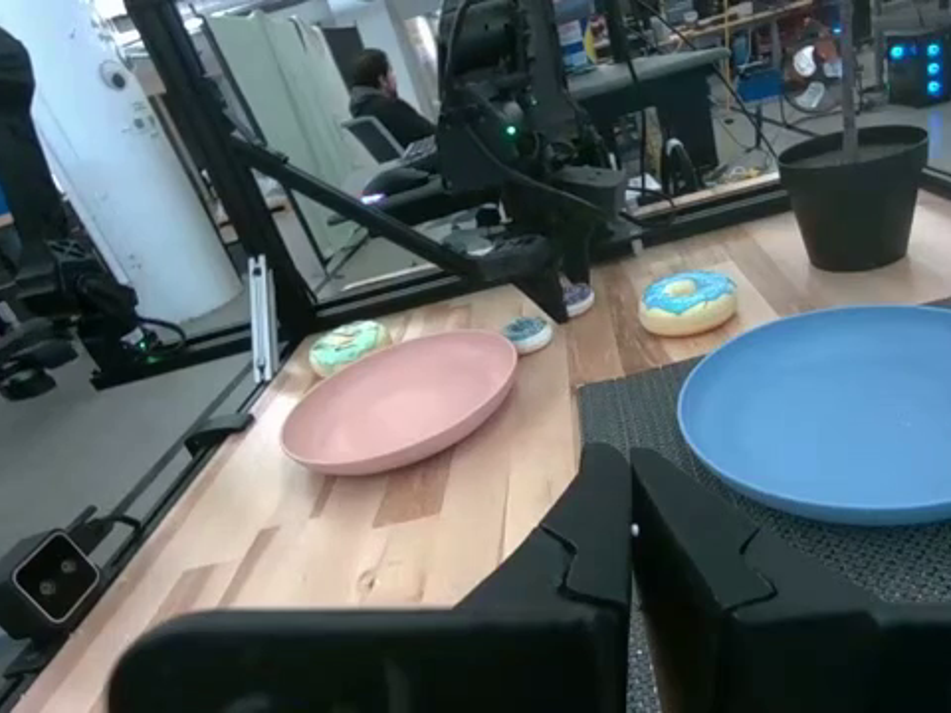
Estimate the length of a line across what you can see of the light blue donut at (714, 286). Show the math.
Actual size ≈ 7.1 cm
Edges: (646, 305), (726, 275)
Size in the image = √((726 − 646)² + (305 − 275)²) = 85 px
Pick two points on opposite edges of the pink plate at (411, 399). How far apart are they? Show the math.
Actual size ≈ 18.2 cm
Edges: (286, 449), (515, 361)
Size in the image = √((515 − 286)² + (449 − 361)²) = 245 px
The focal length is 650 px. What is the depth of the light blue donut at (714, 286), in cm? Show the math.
Depth = focal length × actual size ÷ size in the image = 650 × 7.1 ÷ 85 = 54.3 cm
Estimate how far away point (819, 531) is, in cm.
30.8
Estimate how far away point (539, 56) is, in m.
0.54
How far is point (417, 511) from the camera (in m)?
0.40
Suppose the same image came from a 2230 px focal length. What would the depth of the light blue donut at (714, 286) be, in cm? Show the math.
Depth = focal length × actual size ÷ size in the image = 2230 × 7.1 ÷ 85 = 186.3 cm
